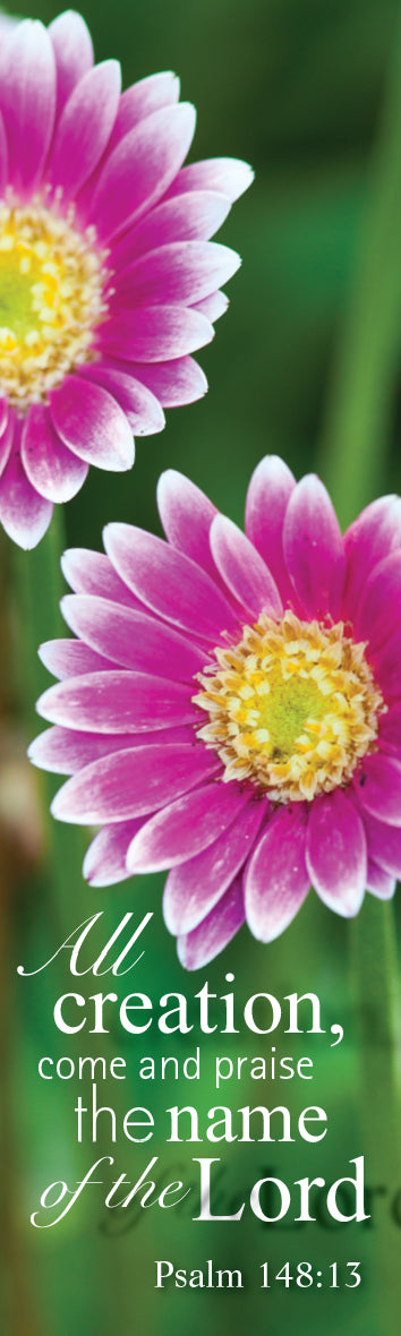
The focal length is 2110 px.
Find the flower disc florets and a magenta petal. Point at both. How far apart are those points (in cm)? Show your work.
Flower disc florets: at (290, 707), depth ≈ 23.1 cm
Magenta petal: at (131, 784), depth ≈ 22.1 cm
Offset across the image ≈ 1.9 cm
Depth offset = 23.1 − 22.1 = 1.0 cm
Straight-line distance = √(offset across the image² + depth offset²) = √(1.9² + 1.0²) = 2.1 cm
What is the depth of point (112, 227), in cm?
24.0
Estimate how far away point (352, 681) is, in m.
0.23
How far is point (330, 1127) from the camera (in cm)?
29.7
